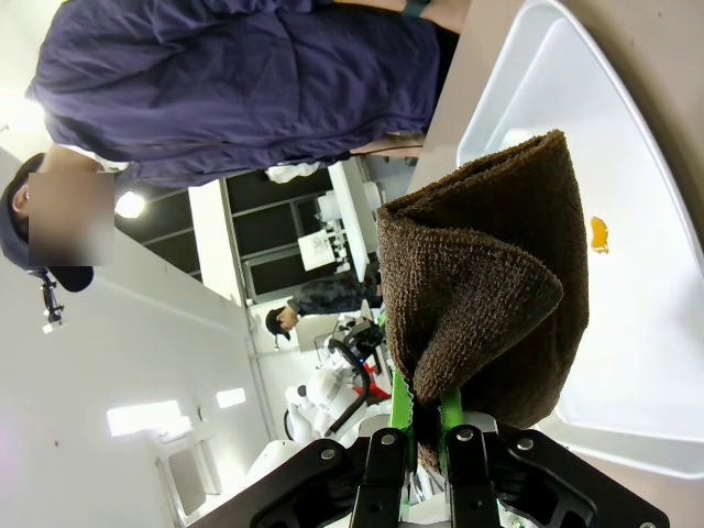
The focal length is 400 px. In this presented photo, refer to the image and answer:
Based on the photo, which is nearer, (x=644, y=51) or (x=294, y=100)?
(x=644, y=51)

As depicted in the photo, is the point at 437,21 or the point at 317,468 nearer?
the point at 317,468

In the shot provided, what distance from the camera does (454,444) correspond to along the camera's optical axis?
0.306 feet

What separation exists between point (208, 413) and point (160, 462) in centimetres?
118.6

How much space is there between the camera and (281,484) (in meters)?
0.085

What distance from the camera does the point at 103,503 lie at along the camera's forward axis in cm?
162.3

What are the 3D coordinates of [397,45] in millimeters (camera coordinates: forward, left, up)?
(514, -75, 335)

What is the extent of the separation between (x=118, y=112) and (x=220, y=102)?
15.3 centimetres

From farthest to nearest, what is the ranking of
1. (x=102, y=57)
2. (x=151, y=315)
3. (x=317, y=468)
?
1. (x=151, y=315)
2. (x=102, y=57)
3. (x=317, y=468)

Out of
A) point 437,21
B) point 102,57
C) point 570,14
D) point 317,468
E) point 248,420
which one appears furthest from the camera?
point 248,420

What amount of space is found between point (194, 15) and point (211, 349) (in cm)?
426.1

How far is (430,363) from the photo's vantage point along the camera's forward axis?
0.114 metres

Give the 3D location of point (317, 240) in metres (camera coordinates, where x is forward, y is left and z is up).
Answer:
(5.179, 0.370, 0.469)

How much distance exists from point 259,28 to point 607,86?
448 millimetres

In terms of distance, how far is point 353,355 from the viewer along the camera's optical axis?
40.72 inches

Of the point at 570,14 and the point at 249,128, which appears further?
the point at 249,128

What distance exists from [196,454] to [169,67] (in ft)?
10.593

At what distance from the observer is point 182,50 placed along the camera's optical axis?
0.457 m

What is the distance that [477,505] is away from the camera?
0.237 feet

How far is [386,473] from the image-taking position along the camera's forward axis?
0.286 ft

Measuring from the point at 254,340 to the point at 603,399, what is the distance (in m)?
5.964

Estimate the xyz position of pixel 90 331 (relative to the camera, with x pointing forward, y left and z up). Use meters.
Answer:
(2.132, 1.585, -0.343)

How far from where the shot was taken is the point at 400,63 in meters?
0.532
